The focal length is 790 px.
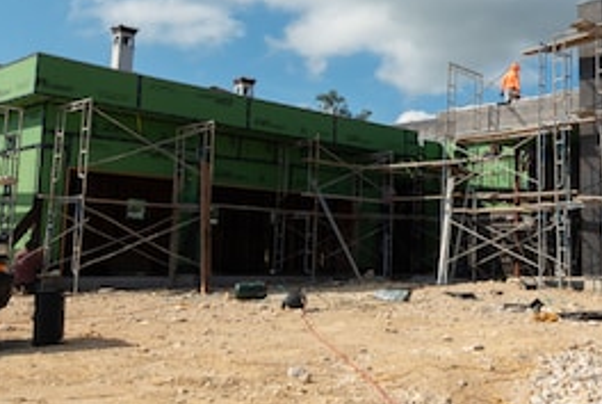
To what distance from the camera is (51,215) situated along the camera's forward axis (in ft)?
60.7

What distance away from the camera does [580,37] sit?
18.9 meters

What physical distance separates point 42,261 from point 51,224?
2489 mm

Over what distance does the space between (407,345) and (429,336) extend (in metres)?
0.92

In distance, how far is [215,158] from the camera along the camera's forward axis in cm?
2171

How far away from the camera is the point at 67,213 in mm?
18948

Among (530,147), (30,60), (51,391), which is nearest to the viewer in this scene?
(51,391)

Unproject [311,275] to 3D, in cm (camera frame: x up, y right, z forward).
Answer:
(-205, 38, 2290)

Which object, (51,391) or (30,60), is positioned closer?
(51,391)

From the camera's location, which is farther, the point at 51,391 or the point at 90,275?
the point at 90,275

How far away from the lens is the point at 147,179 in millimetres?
20783

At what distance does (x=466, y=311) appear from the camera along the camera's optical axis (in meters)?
14.4

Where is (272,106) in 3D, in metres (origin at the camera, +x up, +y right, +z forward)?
(2.71, -0.73, 22.43)

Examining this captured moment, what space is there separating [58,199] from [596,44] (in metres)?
13.2

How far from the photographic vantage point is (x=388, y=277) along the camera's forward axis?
80.3 ft

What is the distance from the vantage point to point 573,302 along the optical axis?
52.4 feet

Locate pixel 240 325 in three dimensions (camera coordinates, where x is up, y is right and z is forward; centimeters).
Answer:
(-186, -85, 1256)

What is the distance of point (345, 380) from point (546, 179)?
52.8 ft

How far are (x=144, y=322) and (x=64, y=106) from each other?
7878 millimetres

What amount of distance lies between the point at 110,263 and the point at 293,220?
19.0ft

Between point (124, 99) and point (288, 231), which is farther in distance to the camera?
point (288, 231)

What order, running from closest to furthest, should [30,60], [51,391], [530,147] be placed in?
[51,391] < [30,60] < [530,147]

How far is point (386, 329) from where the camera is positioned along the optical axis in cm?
1189
